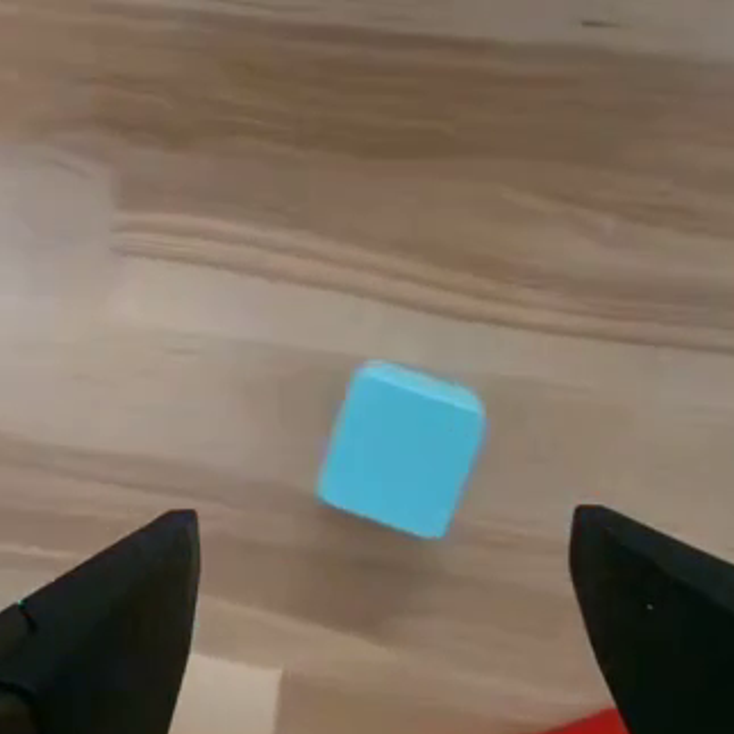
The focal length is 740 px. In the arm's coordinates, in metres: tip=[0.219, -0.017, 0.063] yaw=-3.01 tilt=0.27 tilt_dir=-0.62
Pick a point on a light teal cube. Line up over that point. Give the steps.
Light teal cube: at (412, 416)
Spot straight below the gripper: (417, 460)
Error right in the picture ~ -0.001 m
Error up in the picture ~ 0.009 m
Picture right, in the arm's axes = (cos(yaw), sin(yaw)) = (cos(-3.01), sin(-3.01)) = (-0.991, -0.131)
Picture up, in the arm's axes = (-sin(yaw), cos(yaw)) = (0.131, -0.991)
Move = error right * picture right + error up * picture up = -0.001 * (-0.991, -0.131) + 0.009 * (0.131, -0.991) = (0.002, -0.009) m
Goal = tip + move = (0.219, -0.017) + (0.002, -0.009) = (0.221, -0.026) m
Length of the move = sqrt(0.002**2 + (-0.009)**2) = 0.009 m
Lined up already (within 0.02 m)? 0.009 < 0.02, so yes
